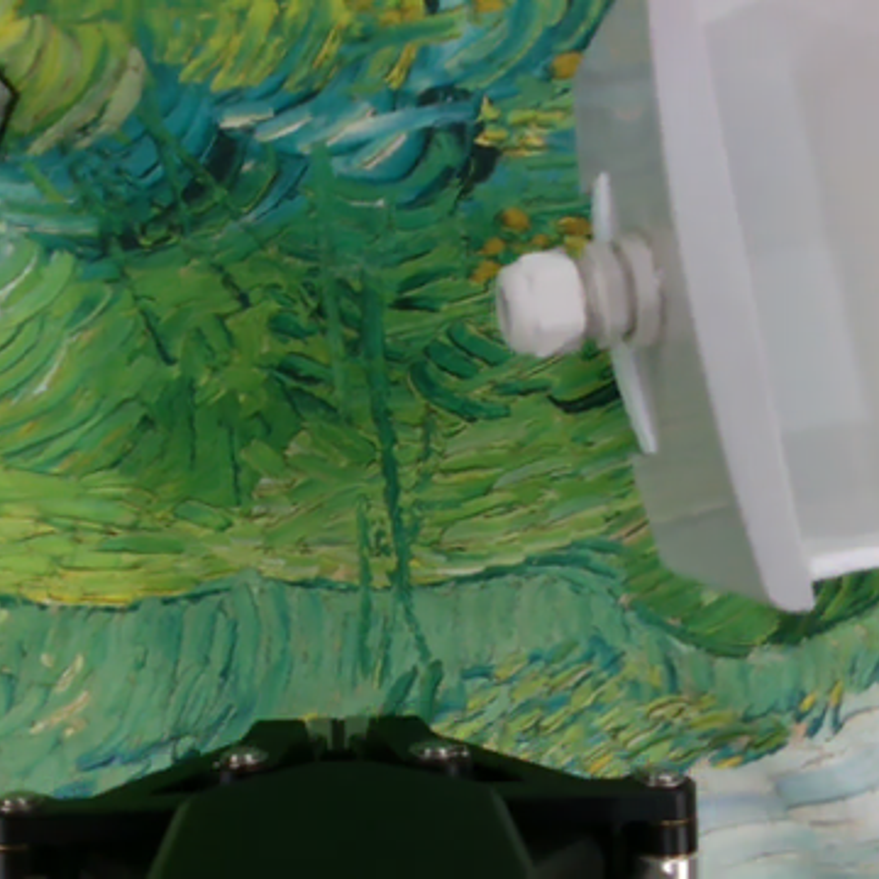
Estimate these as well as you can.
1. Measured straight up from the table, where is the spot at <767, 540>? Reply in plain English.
Its height is 7 inches.
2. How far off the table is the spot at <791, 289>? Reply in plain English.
Its height is 4 inches.
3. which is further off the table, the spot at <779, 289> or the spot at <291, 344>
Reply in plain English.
The spot at <779, 289> is higher.
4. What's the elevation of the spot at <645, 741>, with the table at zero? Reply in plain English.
Its height is 0 inches.
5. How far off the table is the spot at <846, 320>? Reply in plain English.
It's 4 inches up.
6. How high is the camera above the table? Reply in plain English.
It's 17 inches up.
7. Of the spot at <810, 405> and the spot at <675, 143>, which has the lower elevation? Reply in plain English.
The spot at <810, 405> is lower.
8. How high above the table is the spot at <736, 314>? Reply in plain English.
It's 7 inches up.
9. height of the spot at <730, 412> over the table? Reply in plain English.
It's 7 inches up.
